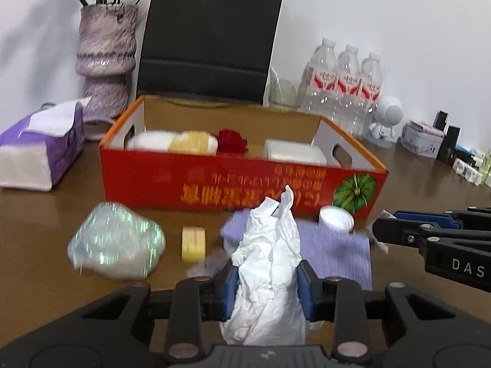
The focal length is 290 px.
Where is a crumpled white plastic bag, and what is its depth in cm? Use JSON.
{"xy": [268, 264], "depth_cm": 13.7}
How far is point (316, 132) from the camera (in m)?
0.53
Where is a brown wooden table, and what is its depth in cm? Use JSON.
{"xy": [31, 237], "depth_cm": 21.3}
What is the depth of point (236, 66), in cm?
51.3
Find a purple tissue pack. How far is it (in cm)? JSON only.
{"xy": [34, 151], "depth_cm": 24.8}
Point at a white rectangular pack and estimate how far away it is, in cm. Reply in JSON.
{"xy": [295, 153], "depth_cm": 40.3}
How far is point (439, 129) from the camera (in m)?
0.76
